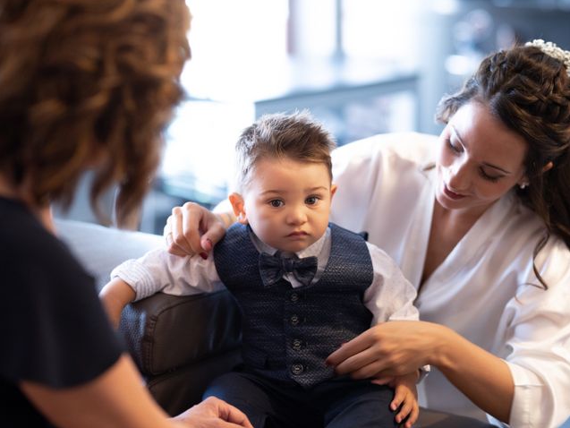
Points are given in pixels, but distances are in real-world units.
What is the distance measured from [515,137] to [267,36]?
3.16 m

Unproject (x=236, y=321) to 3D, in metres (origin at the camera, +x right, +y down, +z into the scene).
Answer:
(-0.10, 0.22, 1.61)

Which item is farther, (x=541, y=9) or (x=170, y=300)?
(x=541, y=9)

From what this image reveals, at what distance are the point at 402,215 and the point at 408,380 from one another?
1.46 feet

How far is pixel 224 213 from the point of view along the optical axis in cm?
167

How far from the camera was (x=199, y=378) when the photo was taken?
5.17 feet

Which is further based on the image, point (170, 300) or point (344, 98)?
point (344, 98)

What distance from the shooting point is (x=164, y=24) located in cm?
84

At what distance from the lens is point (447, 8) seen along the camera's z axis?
15.5ft

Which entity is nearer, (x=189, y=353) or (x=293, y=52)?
(x=189, y=353)

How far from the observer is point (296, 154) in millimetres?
1388

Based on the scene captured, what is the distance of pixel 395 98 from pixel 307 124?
110 inches

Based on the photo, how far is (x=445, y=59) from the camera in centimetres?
475

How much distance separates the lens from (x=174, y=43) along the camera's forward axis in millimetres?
861

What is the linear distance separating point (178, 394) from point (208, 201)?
2.09 m

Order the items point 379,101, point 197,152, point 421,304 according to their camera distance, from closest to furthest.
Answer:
1. point 421,304
2. point 197,152
3. point 379,101

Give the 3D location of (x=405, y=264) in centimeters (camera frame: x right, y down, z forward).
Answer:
(26, 11, 171)

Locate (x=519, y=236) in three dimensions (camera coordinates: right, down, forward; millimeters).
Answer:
(476, 46, 1615)

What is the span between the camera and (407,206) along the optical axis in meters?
1.75

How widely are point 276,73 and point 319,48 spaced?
113cm

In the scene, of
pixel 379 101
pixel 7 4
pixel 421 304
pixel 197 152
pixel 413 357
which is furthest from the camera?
pixel 379 101

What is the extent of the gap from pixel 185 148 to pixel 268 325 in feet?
7.20

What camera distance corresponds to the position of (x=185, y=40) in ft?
2.97
